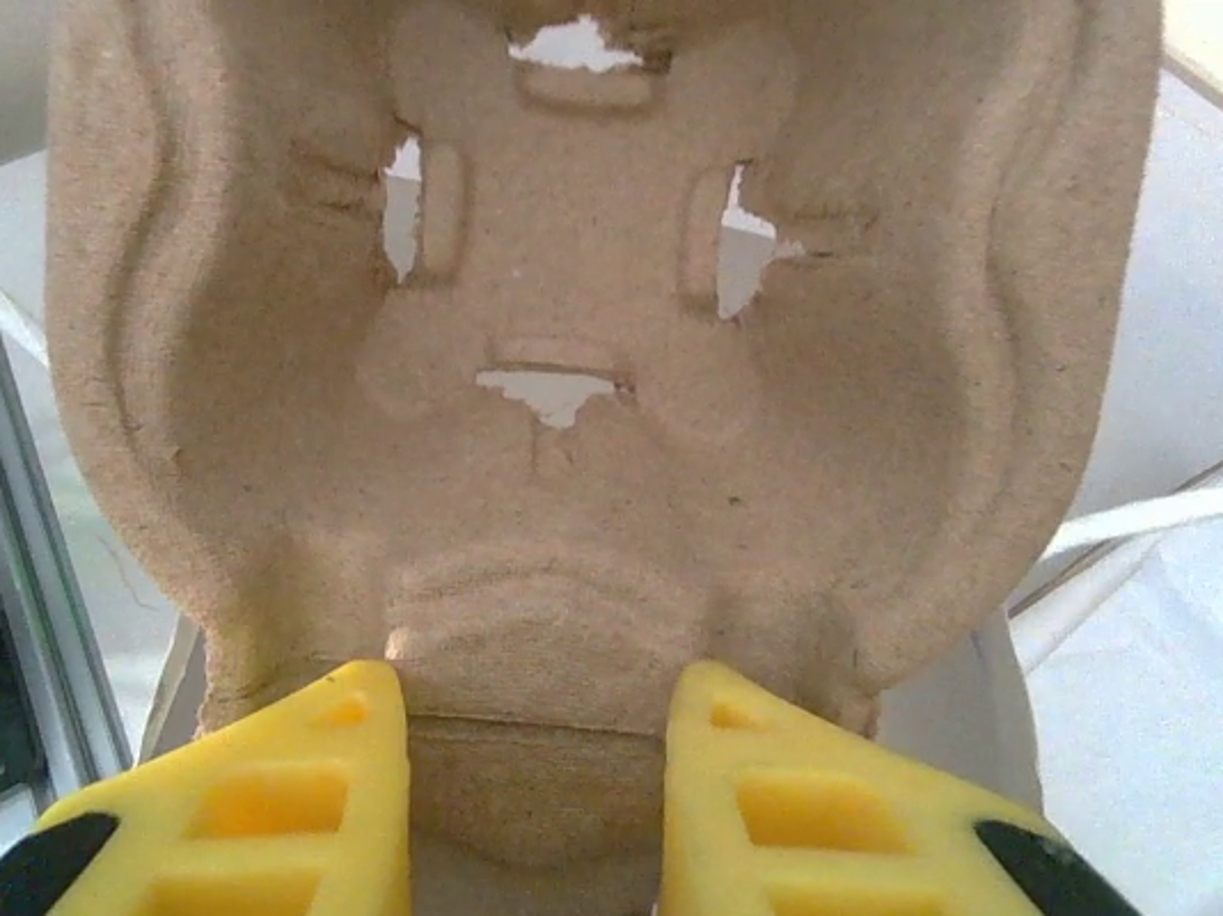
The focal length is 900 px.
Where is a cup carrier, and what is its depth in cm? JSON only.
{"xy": [580, 308], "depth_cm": 12.4}
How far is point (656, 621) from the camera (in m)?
0.09
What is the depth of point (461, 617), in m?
0.09
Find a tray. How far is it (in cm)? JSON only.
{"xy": [580, 214], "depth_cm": 12.3}
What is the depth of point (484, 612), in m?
0.09
